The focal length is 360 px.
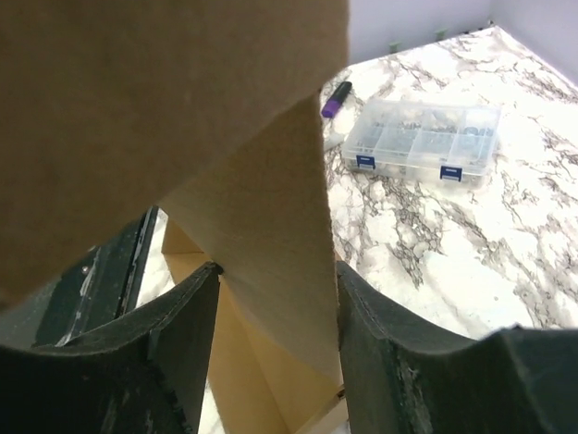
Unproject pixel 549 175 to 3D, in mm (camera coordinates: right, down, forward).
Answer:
(345, -55, 471)

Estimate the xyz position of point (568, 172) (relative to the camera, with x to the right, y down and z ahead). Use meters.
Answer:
(0.366, -0.058, 0.466)

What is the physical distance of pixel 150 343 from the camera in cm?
7.1

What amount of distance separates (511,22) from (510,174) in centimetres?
42.1

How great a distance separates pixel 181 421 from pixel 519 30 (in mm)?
871

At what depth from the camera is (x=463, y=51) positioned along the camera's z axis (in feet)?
2.32

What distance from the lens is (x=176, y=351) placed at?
0.08m

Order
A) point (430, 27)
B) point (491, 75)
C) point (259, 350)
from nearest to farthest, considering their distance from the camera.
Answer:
point (259, 350) < point (491, 75) < point (430, 27)

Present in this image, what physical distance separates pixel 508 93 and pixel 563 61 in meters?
0.10

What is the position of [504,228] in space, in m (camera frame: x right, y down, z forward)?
(0.264, 0.014, 0.439)

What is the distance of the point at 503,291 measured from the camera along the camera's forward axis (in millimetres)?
391

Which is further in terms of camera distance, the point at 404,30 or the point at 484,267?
the point at 404,30

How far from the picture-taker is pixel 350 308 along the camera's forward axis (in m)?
0.10

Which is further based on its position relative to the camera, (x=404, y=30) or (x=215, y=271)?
(x=404, y=30)

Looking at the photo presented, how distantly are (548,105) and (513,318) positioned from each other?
0.38 meters

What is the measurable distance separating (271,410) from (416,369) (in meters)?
0.34

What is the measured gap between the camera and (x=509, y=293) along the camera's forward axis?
38.8 cm

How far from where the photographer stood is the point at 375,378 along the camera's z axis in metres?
0.06

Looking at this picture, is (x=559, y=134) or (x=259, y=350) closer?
(x=259, y=350)

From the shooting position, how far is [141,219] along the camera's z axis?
63.4 cm

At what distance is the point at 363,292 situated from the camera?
101 mm

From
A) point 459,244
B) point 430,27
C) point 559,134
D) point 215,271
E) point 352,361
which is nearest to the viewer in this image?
point 352,361

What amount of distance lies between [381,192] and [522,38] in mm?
467
